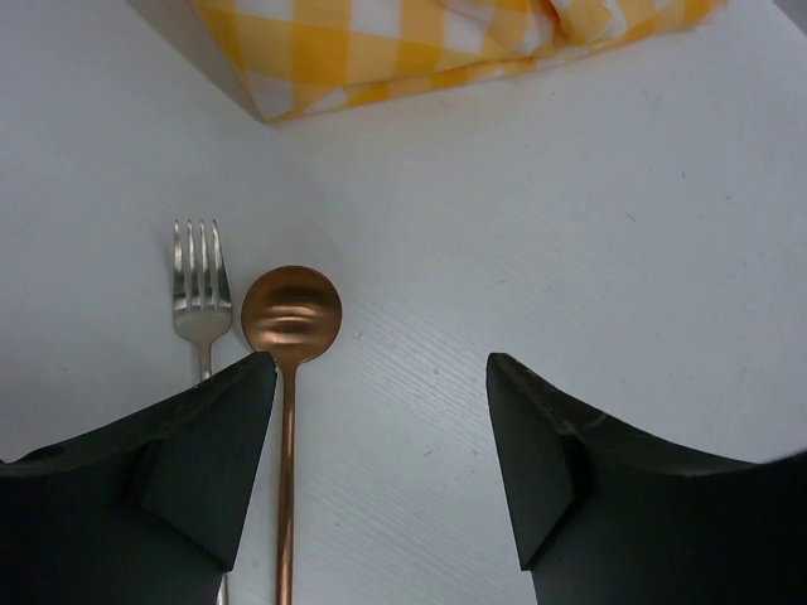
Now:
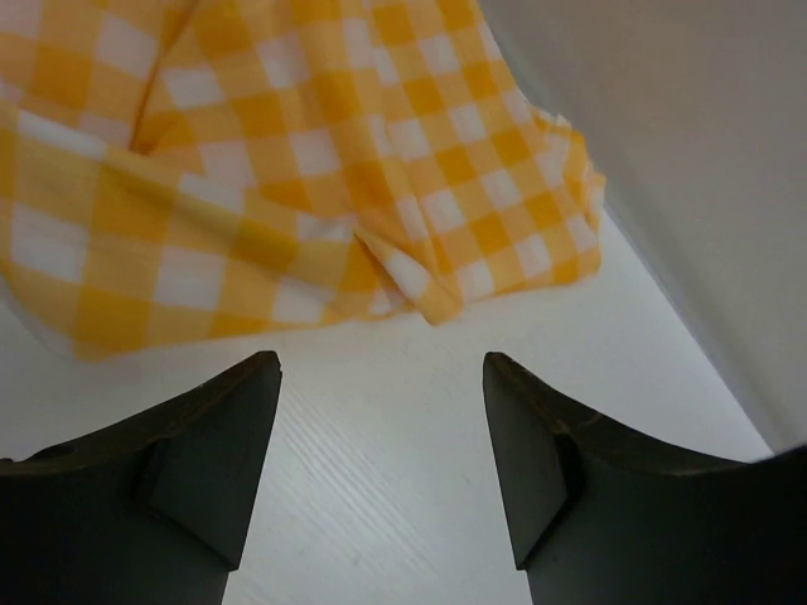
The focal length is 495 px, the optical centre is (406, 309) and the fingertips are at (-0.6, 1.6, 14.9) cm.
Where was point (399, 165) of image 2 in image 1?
out of view
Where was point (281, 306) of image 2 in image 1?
[449, 36]
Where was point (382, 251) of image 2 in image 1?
out of view
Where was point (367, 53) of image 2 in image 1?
out of view
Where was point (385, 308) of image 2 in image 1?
[535, 39]
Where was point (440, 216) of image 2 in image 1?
out of view
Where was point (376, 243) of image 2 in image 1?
out of view
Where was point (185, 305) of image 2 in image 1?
[376, 34]
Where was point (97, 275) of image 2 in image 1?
[305, 8]
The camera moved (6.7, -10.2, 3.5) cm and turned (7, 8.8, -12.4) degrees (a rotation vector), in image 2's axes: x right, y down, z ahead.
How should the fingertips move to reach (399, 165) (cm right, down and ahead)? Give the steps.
Match in image 1: out of view, so can't triangulate
Estimated depth ≈ 31.5 cm
Right of the camera = (x − centre x) × depth ÷ focal length = (399 − 406) × 31.5 ÷ 495 = -0.4 cm
Down from the camera = (y − centre y) × depth ÷ focal length = (165 − 309) × 31.5 ÷ 495 = -9.2 cm
Offset = (right, down, depth) − fingertips = (-0.4, -9.2, 31.5) − (-0.6, 1.6, 14.9) = (0.2, -10.8, 16.6) cm
Between the fingers? no
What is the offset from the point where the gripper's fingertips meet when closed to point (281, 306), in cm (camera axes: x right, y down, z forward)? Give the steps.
Match in image 1: (449, 36)
Lens distortion: small
Corrected for the turn = (449, 36) rotated by (-7, -8.8, 12.4) degrees = (421, 118)
Shift in y = 118 − 306 = -188 px
Pixels from centre = 118 − 309 = -191 px
Depth = (focal length × move down − pixels from centre × move ahead) ÷ shift = (495 × (-10.2) − (-191) × 3.5) ÷ (-188) = (-5049 − (-668.5)) ÷ (-188) = -4380.5 ÷ (-188) = 23.3 cm
Right of the camera = (x − centre x) × depth ÷ focal length = (281 − 406) × 23.3 ÷ 495 = -5.9 cm
Down from the camera = (y − centre y) × depth ÷ focal length = (306 − 309) × 23.3 ÷ 495 = -0.1 cm
Offset = (right, down, depth) − fingertips = (-5.9, -0.1, 23.3) − (-0.6, 1.6, 14.9) = (-5.3, -1.7, 8.4) cm
Between the fingers? no
